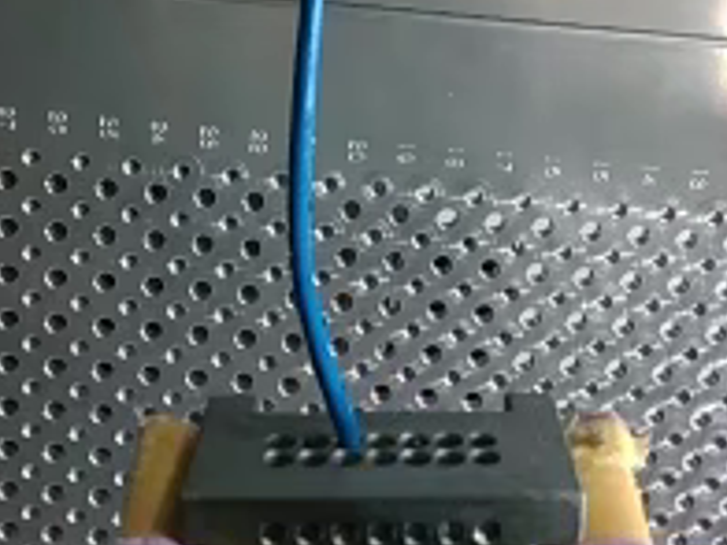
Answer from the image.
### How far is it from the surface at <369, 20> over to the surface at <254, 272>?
My estimate is 11.4 centimeters.

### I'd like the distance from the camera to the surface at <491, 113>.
It's 45.3 centimeters away.

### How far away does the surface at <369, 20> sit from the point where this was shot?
44.2 centimeters from the camera.

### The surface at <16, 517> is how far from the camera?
That's 49.9 centimeters.

